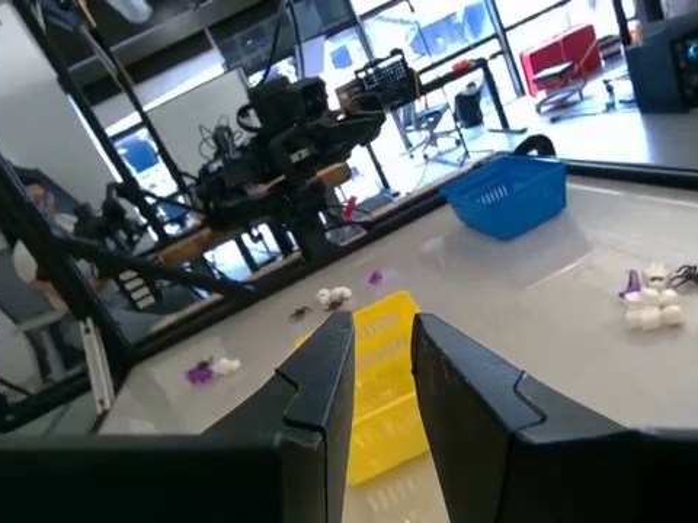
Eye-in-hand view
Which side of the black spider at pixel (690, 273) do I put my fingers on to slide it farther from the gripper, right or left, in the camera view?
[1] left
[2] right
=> 1
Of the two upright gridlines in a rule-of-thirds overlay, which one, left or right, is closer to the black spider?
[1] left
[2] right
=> 2
